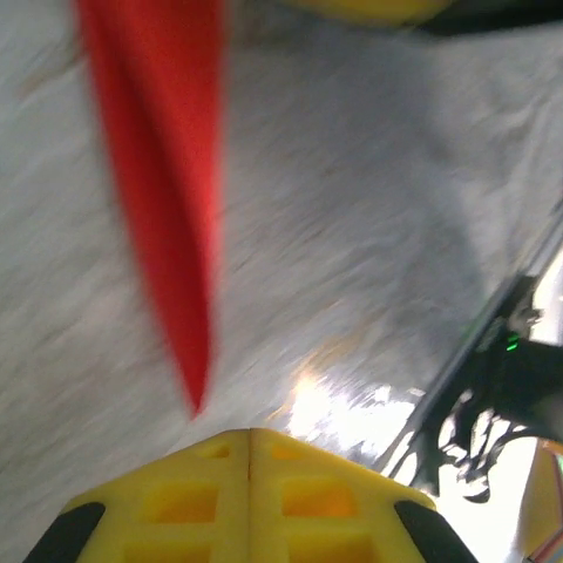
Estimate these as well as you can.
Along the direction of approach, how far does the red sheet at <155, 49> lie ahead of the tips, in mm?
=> Estimated 38mm.
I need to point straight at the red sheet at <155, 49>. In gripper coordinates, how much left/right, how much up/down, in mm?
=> You'd move 19mm to the left and 74mm up.
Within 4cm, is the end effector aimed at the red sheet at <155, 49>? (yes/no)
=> No.
